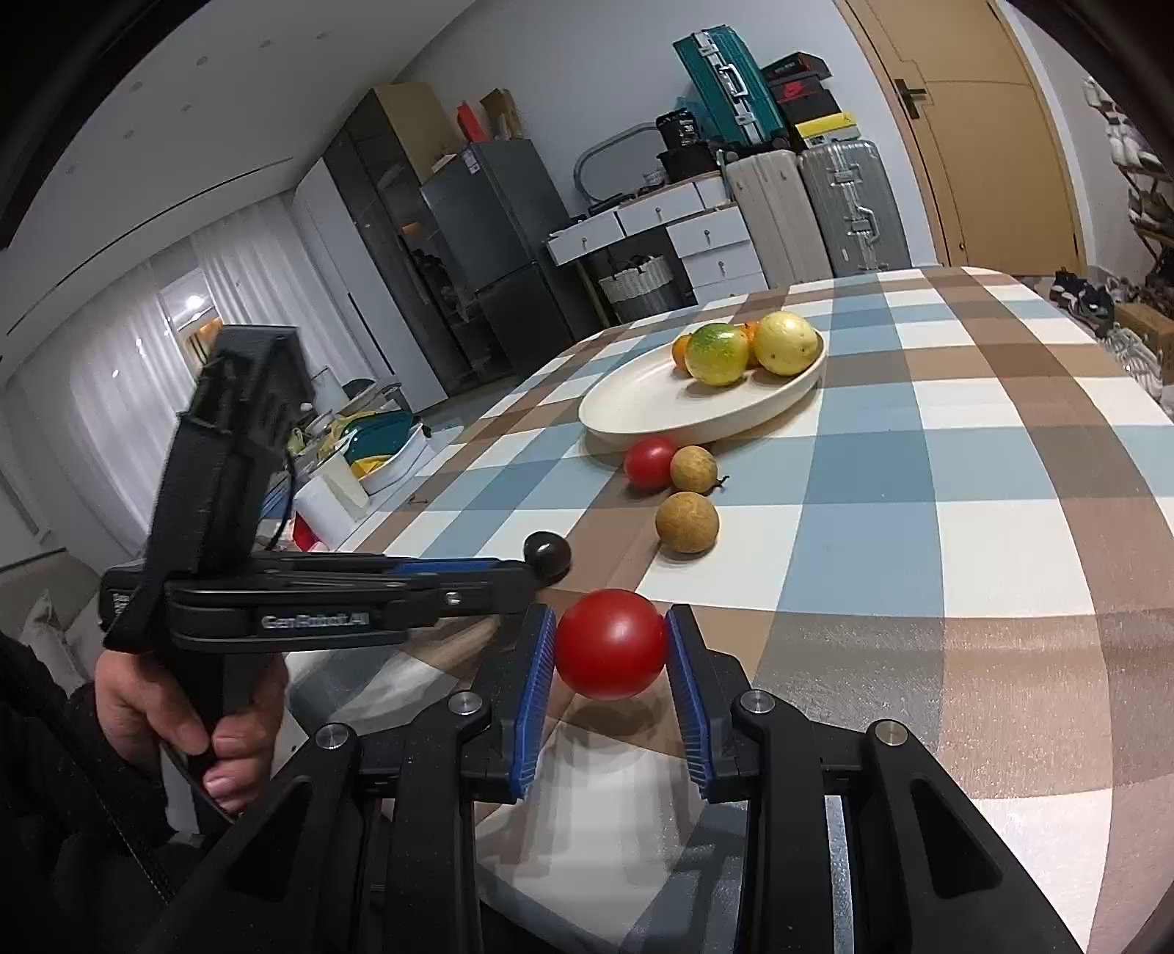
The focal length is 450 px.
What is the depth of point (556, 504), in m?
0.280
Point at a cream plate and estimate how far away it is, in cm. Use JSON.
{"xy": [646, 395], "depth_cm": 34.7}
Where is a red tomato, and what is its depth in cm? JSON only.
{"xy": [609, 641], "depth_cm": 10.4}
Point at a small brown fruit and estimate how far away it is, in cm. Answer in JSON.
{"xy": [687, 518], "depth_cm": 17.2}
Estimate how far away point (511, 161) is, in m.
1.856
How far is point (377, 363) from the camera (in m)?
2.981
